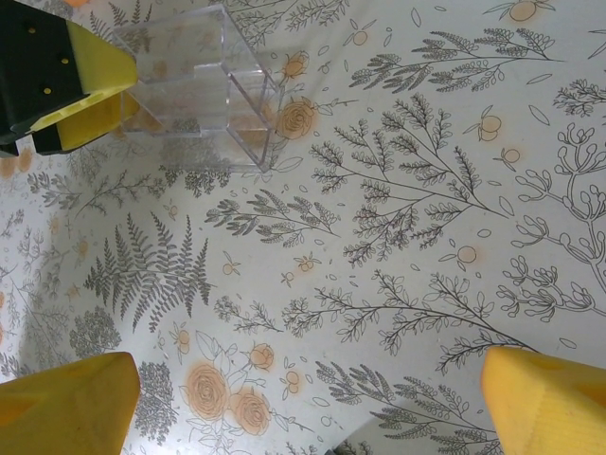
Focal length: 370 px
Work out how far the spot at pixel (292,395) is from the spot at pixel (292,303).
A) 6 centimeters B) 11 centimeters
A
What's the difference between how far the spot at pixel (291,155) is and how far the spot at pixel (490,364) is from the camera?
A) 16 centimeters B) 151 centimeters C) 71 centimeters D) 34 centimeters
A
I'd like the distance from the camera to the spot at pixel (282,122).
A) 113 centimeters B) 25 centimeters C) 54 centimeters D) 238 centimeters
B
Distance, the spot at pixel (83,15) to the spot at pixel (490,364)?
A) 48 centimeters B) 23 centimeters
A
